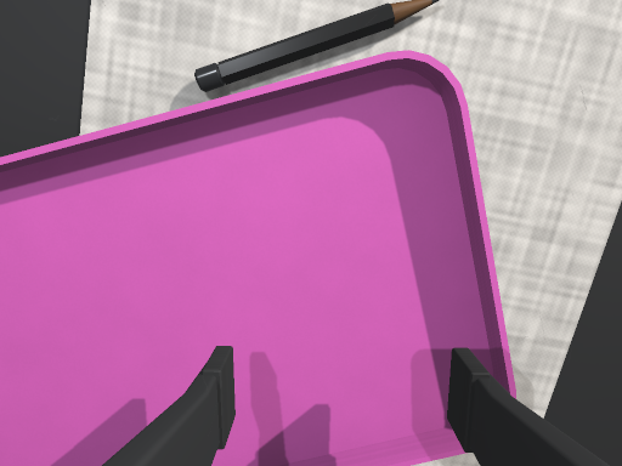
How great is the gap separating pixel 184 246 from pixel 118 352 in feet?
0.172

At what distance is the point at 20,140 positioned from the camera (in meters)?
0.137

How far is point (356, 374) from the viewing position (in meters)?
0.151

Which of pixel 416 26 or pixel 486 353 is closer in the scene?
pixel 416 26

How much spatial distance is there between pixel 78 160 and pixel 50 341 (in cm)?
7.4

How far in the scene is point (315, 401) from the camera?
0.502 feet

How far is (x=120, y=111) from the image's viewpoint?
13.4cm

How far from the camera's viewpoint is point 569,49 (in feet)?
0.431

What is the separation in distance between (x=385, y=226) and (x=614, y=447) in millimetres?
146

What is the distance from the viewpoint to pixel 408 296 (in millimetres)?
145

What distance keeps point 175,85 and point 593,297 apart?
183mm

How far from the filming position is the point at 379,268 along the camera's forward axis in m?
0.143

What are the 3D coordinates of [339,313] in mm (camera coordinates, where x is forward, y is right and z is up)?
(146, 11, -32)

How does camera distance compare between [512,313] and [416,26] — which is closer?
[416,26]

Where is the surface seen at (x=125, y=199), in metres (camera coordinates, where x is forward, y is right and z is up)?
(0.137, -0.069, 0.012)

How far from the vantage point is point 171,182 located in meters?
0.136
